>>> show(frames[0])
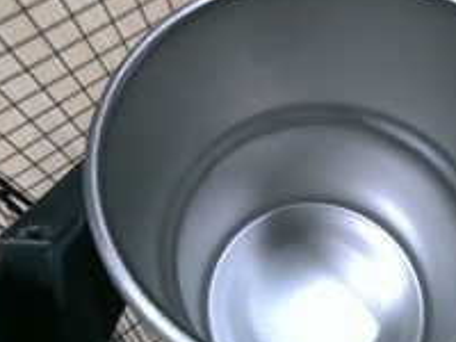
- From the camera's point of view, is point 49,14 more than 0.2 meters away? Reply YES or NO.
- YES.
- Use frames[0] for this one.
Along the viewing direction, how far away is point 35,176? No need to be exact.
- 0.28 meters.
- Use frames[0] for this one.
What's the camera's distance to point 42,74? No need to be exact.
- 0.32 meters.
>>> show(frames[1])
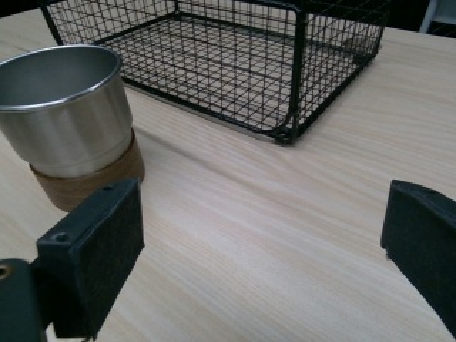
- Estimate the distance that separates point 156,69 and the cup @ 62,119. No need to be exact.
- 0.22 meters.
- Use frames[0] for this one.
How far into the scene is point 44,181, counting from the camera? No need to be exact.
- 0.28 meters.
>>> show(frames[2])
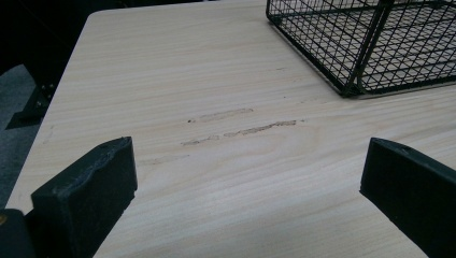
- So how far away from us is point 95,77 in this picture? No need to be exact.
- 0.25 meters.
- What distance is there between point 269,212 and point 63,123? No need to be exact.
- 0.19 meters.
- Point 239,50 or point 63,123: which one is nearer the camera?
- Point 63,123.
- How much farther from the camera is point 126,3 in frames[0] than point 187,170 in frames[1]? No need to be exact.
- 0.10 meters.
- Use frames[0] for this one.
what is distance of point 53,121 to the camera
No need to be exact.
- 0.30 meters.
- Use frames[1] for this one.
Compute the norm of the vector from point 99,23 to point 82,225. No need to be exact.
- 0.52 meters.
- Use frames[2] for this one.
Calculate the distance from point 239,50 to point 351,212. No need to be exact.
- 0.22 meters.
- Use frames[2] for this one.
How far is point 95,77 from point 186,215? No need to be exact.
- 0.20 meters.
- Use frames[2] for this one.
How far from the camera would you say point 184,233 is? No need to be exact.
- 0.13 meters.
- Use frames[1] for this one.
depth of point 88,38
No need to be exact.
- 0.45 meters.
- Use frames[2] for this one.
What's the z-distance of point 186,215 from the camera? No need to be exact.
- 0.14 meters.
